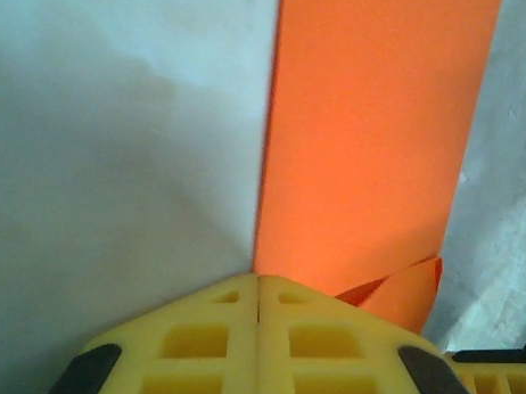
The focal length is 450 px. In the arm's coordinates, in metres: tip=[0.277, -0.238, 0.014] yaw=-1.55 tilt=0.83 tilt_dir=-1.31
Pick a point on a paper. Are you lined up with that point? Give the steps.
Paper: at (376, 109)
Going straight down, the gripper lands at: (250, 293)
Gap right in the image: about 0.045 m
Gap up in the image: about 0.033 m
Image right, in the arm's axes = (cos(yaw), sin(yaw)) = (cos(-1.55), sin(-1.55)) = (0.021, -1.000)
Image up, in the arm's axes = (-sin(yaw), cos(yaw)) = (1.000, 0.021)
Move = gap right * image right + gap up * image up = 0.045 * (0.021, -1.000) + 0.033 * (1.000, 0.021) = (0.034, -0.044) m
Goal = tip + move = (0.277, -0.238) + (0.034, -0.044) = (0.311, -0.282) m
Length of the move = sqrt(0.034^2 + (-0.044)^2) = 0.056 m
Lined up (within 0.02 m)? 0.056 >= 0.02, so no
